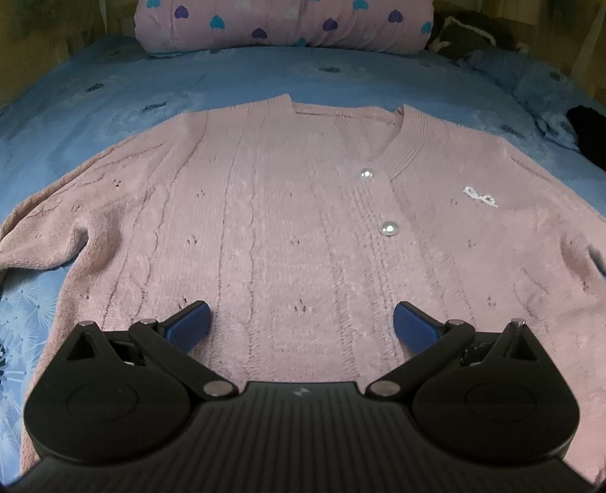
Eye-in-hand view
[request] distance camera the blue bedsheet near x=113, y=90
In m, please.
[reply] 0.460
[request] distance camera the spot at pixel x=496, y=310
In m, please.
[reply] 0.148
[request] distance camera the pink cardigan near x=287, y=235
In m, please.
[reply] 0.190
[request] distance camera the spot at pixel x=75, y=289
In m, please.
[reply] 0.137
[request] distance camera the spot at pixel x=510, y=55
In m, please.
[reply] 0.609
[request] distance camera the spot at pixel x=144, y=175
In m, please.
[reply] 0.223
